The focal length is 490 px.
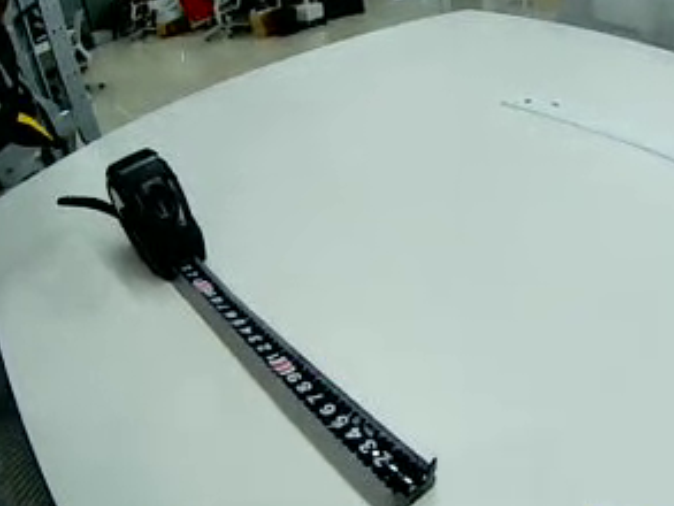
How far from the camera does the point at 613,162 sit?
41.4cm

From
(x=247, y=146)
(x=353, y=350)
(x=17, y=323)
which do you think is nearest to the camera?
(x=353, y=350)

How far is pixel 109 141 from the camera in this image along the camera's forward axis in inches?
25.14

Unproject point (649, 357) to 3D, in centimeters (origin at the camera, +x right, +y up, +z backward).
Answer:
(18.1, -5.6, -23.4)

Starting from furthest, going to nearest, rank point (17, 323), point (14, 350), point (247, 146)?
point (247, 146) > point (17, 323) > point (14, 350)

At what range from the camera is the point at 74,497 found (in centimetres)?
20.8

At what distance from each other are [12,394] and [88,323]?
0.080 metres

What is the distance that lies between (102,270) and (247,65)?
3.585 metres

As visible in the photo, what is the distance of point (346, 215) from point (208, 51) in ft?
14.710

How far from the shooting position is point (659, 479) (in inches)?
6.95

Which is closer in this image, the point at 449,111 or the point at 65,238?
the point at 65,238

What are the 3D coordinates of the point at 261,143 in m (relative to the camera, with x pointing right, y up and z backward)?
(-0.083, 0.122, -0.526)

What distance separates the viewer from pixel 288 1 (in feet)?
14.649

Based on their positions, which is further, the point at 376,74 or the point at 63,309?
the point at 376,74

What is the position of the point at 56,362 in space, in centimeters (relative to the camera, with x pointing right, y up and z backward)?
(-19.6, -7.2, -29.3)

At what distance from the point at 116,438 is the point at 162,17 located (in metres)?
5.845

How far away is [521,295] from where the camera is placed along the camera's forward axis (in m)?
0.289

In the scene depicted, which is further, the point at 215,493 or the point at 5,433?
the point at 5,433

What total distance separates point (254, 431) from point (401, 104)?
0.450 m

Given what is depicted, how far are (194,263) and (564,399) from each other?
10.34 inches

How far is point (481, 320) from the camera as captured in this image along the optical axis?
277 millimetres

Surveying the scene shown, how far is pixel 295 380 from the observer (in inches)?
9.75

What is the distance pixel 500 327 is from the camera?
270mm
